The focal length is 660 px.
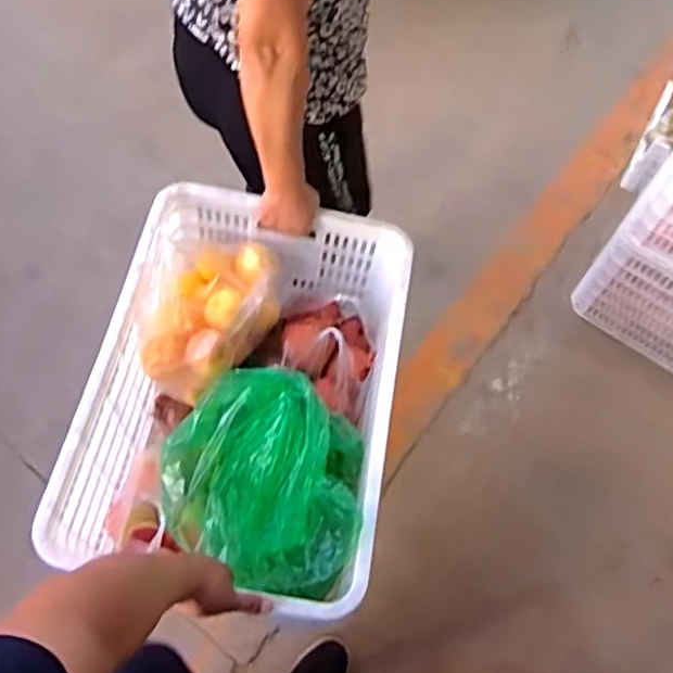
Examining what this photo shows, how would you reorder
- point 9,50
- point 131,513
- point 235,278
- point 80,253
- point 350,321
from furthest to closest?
point 9,50 > point 80,253 > point 350,321 > point 235,278 > point 131,513

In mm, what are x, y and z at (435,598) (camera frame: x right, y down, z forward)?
(223, 588, 1464)

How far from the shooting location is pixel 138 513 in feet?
3.11

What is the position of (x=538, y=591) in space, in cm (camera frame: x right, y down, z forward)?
(45.7, 57.5, 147.8)

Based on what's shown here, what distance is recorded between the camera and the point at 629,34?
6.921ft

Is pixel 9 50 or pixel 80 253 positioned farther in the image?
pixel 9 50

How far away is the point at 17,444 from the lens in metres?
1.58

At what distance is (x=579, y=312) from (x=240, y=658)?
1.12 metres

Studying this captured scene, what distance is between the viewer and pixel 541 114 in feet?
6.63

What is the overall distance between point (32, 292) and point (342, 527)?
1.27 m

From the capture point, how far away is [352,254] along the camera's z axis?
1.13 meters

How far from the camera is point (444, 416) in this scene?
5.213 ft

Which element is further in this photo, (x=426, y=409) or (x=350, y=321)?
(x=426, y=409)

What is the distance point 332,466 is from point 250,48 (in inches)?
22.37

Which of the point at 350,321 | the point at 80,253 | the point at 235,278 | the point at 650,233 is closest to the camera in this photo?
the point at 235,278

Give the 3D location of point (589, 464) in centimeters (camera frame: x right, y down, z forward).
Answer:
(60.6, 30.5, 157.3)

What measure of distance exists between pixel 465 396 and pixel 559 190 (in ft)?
2.33

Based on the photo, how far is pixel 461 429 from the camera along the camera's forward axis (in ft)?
5.20

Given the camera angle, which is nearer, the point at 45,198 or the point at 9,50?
the point at 45,198

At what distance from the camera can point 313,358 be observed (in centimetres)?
101.0

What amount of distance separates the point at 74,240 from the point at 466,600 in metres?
1.36

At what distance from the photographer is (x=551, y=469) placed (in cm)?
156.4

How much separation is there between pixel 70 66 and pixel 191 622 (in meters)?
1.67
